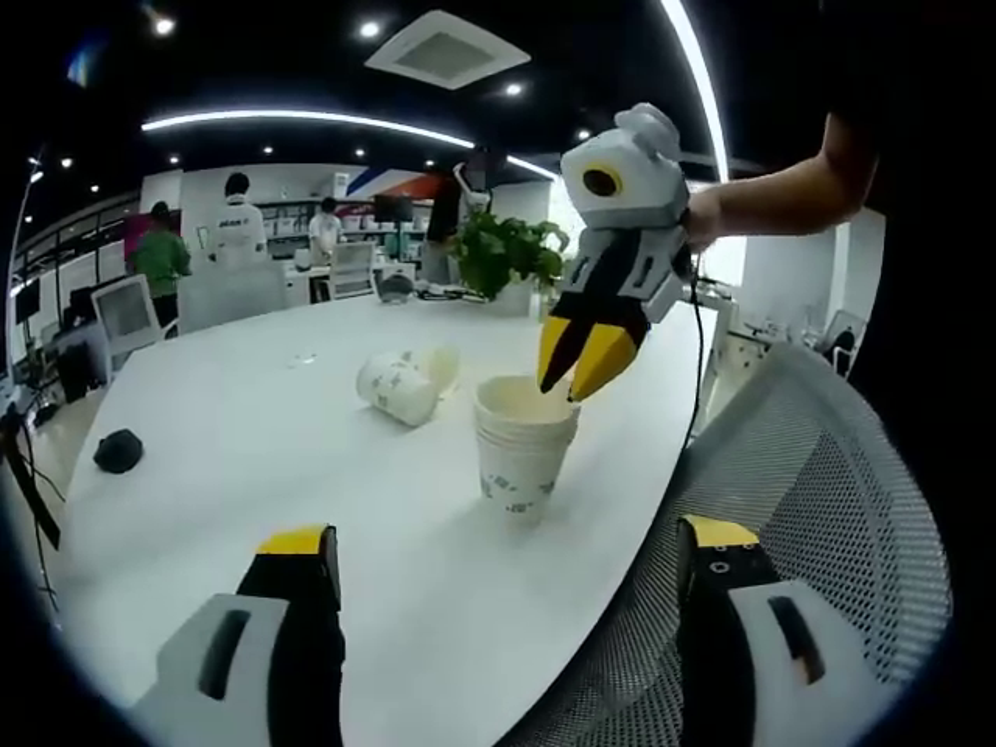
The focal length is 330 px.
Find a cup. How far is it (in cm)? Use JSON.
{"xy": [526, 427], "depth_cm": 18.8}
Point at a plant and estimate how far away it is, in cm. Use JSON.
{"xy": [492, 249], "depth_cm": 80.4}
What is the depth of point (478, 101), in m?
3.09
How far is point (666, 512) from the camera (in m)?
0.26
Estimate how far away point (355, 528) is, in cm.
21.6
